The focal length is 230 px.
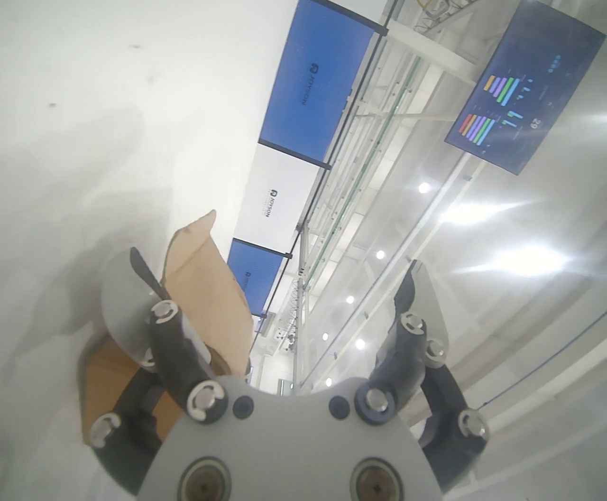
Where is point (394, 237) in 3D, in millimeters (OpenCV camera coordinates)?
(2171, -269, 4908)

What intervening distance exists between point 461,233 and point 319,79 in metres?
3.528

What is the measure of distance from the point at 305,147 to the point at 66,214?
283.9 centimetres

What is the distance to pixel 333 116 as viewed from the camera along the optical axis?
2.442 m

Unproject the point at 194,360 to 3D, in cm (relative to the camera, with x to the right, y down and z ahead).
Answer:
(-3.2, 3.5, 7.1)

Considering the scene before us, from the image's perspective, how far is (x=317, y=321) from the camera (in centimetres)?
690.4

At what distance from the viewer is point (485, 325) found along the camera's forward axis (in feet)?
12.355

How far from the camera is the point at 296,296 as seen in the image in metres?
6.855

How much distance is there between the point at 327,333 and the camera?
6.438 m

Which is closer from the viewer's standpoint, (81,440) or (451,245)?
(81,440)

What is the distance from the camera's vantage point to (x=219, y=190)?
0.289m

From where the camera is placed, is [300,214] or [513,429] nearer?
[300,214]

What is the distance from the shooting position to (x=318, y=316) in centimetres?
691.1

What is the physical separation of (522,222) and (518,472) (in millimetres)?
4140

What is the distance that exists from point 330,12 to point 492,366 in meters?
5.577

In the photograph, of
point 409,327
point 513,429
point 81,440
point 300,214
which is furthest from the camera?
point 513,429

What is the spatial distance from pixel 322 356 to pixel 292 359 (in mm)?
1257

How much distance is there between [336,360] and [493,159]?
17.205 feet

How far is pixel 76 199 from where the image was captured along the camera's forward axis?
8.2cm

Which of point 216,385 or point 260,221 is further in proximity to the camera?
point 260,221

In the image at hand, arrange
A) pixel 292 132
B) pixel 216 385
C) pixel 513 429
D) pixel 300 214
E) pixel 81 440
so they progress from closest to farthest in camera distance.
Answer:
pixel 216 385 < pixel 81 440 < pixel 292 132 < pixel 300 214 < pixel 513 429

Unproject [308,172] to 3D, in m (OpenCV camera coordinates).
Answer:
(0.176, -0.958, 2.810)

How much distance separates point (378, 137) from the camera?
4809 mm
